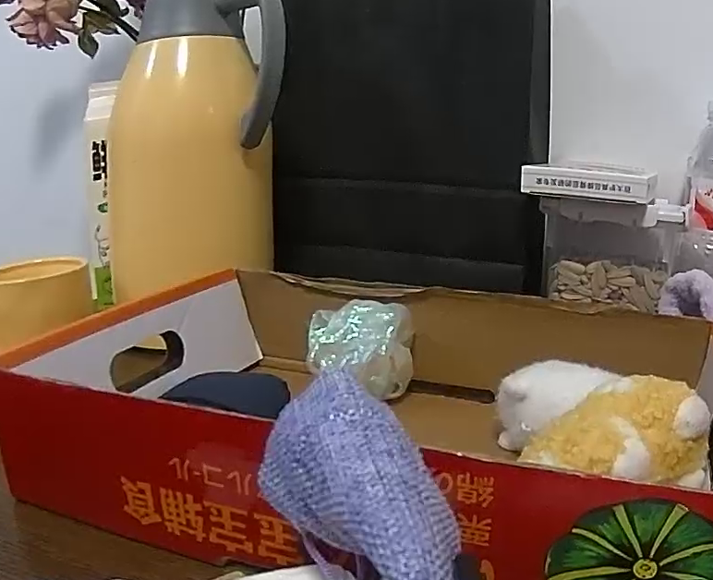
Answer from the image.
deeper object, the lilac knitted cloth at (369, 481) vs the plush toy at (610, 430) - the plush toy
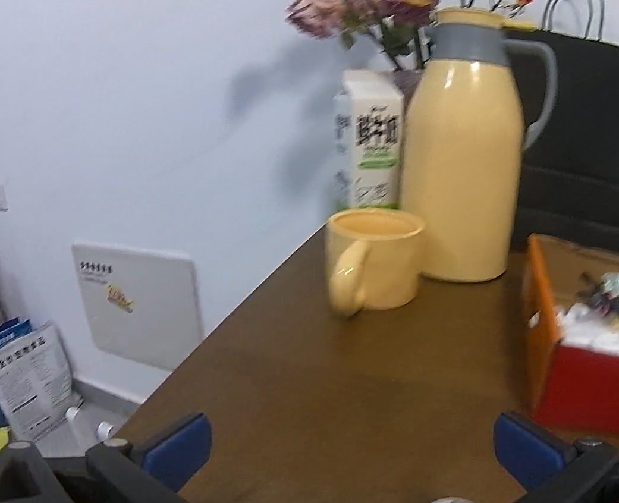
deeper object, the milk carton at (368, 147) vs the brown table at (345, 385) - the milk carton
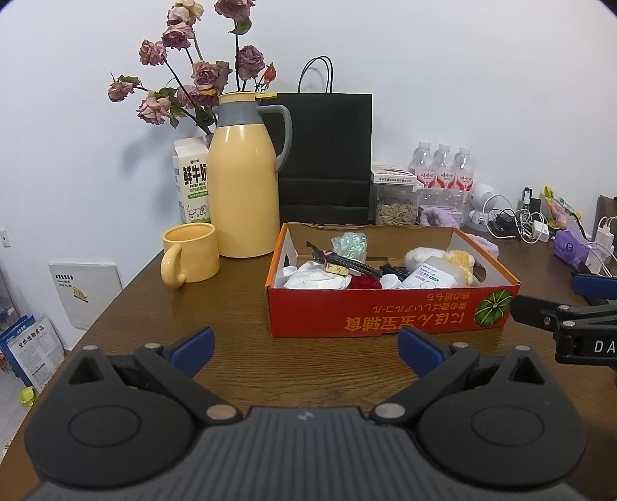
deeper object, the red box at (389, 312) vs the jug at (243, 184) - the jug
